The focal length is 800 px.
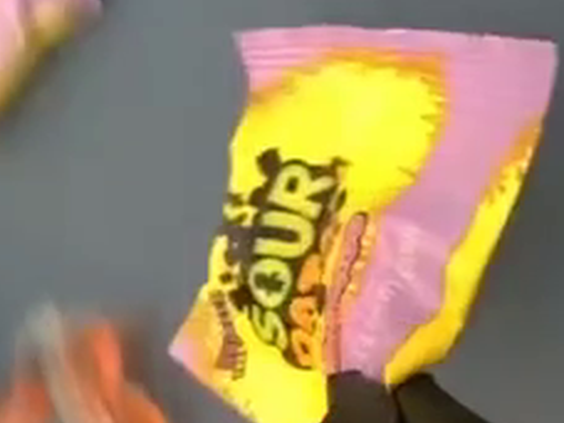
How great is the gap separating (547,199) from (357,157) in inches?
1.89

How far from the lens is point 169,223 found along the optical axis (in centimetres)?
19.7

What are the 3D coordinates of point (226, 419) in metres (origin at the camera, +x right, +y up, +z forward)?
(-0.014, -0.051, 0.195)

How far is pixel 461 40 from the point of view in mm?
112

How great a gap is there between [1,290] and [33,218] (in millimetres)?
27

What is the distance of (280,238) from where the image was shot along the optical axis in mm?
129

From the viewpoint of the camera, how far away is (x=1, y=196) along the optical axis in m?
0.23

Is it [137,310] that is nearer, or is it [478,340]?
[478,340]

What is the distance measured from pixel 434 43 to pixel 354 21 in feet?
0.17

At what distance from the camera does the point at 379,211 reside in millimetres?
114

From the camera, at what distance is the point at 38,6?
0.650ft

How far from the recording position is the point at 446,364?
16.3 cm

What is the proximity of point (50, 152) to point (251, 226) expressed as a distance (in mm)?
101

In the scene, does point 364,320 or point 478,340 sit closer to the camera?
point 364,320

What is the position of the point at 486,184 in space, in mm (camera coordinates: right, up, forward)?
(26, 3, 101)

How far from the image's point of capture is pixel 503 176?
0.10 metres

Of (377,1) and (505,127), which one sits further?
(377,1)
